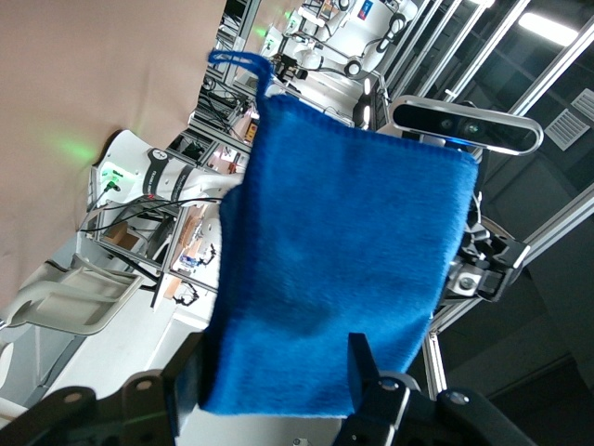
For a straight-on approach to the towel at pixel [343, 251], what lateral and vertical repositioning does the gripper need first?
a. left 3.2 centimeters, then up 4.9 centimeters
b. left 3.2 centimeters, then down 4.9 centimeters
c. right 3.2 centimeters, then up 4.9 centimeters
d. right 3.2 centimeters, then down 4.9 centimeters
c. right 3.2 centimeters, then up 4.9 centimeters
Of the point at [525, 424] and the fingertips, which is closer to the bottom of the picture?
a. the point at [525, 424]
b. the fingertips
a. the point at [525, 424]
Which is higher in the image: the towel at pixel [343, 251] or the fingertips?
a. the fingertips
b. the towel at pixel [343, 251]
b. the towel at pixel [343, 251]
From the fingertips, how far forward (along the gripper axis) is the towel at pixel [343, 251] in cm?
1.5 centimeters
